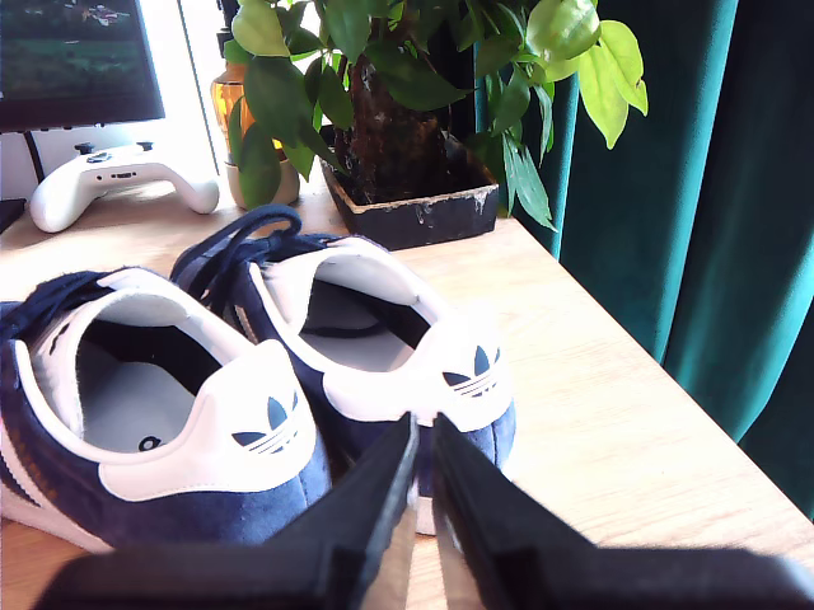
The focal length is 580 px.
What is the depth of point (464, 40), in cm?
43.7
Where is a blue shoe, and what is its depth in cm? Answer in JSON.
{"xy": [157, 428], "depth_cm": 26.2}
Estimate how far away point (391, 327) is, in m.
0.290
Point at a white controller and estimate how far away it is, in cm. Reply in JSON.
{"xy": [89, 177], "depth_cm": 52.4}
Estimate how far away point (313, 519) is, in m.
0.085
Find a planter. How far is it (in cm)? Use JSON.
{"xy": [422, 221], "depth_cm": 45.0}
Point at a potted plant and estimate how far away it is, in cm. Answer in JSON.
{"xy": [388, 69], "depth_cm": 41.3}
